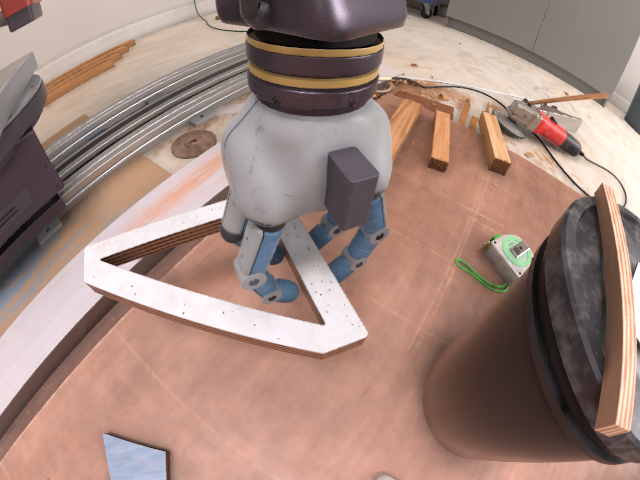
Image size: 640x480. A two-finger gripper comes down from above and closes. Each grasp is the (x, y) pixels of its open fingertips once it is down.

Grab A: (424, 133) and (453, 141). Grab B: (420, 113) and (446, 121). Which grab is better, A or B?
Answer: A

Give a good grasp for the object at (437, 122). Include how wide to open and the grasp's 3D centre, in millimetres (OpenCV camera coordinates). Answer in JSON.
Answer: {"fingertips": [[426, 136], [451, 144]], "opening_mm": 56, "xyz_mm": [254, -212, 596]}

